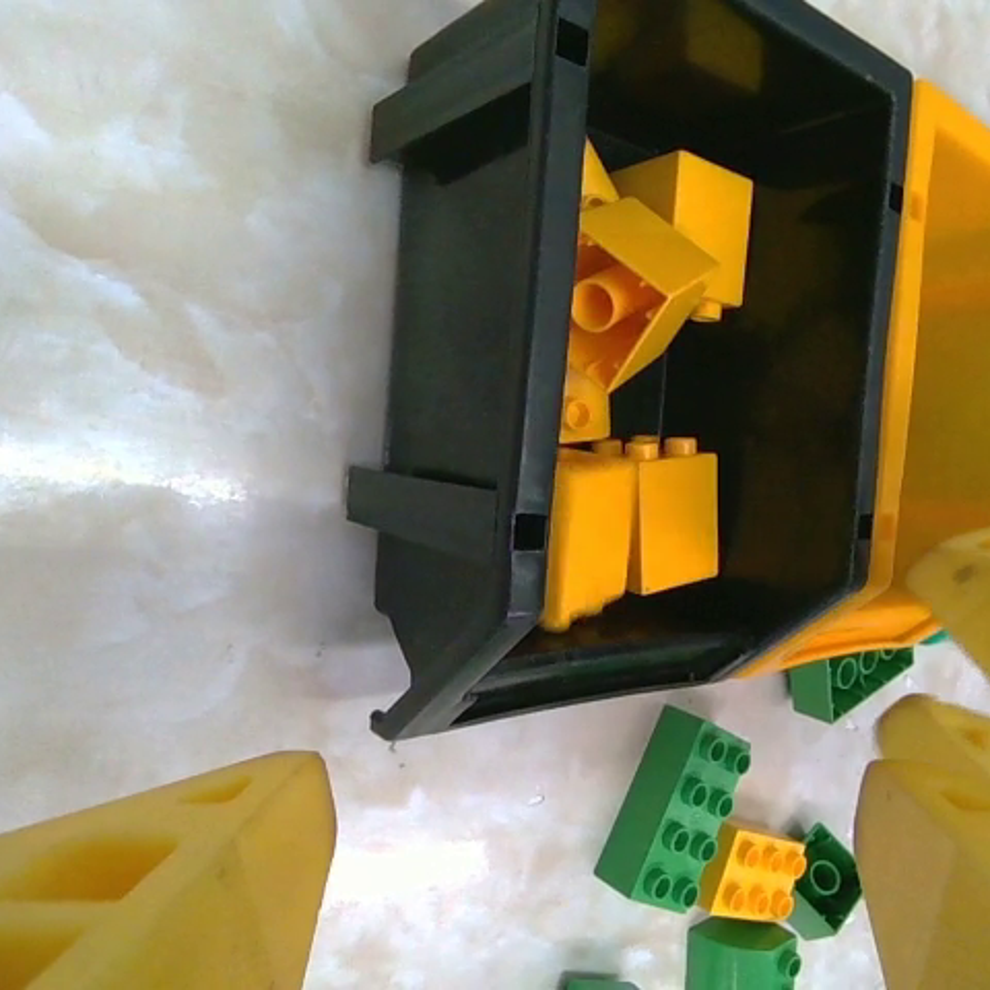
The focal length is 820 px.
Is the short green brick located at (830, 689) lost if only the right half of the frame is kept? no
Rotating the image by a half turn, which half holds the black container located at (764, 87), right or left? left
If a curtain were drawn across the photo starting from the left edge, would the short green brick located at (830, 689) be hidden before the centre is? no
